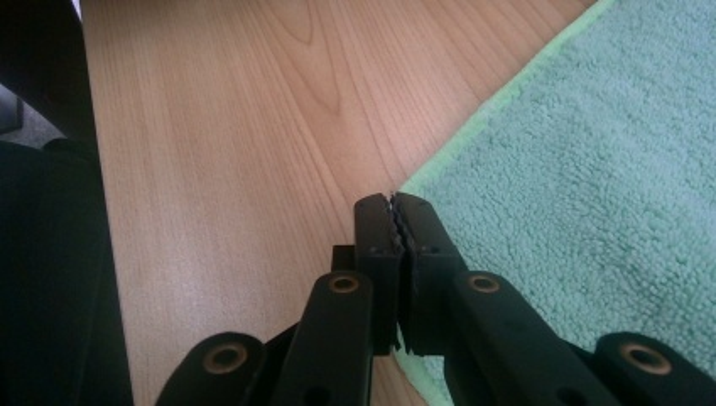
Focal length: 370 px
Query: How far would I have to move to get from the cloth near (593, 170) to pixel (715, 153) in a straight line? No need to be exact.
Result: ~0.04 m
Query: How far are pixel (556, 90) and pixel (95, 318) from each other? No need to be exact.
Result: ~0.20 m
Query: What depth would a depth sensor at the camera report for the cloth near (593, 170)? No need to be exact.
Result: ~0.13 m
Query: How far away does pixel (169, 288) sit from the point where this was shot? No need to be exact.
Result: ~0.13 m
